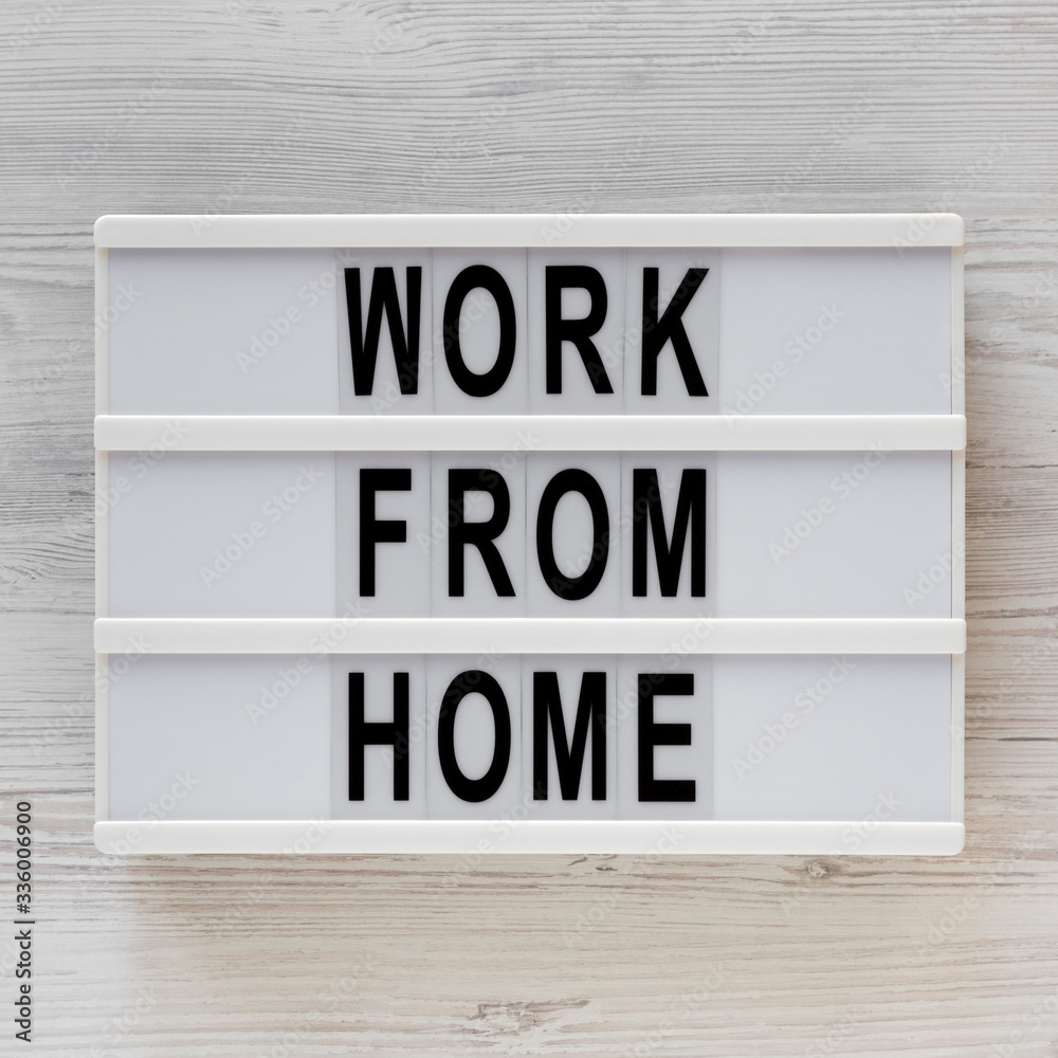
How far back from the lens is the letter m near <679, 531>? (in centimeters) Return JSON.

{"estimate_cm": 42.4}

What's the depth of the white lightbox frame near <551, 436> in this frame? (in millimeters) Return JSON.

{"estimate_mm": 420}

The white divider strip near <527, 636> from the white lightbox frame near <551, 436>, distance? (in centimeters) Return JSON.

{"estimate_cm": 6.9}

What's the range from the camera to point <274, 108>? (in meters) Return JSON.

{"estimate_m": 0.457}

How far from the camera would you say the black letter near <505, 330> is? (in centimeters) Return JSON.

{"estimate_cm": 42.3}

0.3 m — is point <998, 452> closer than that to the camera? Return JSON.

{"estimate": false}

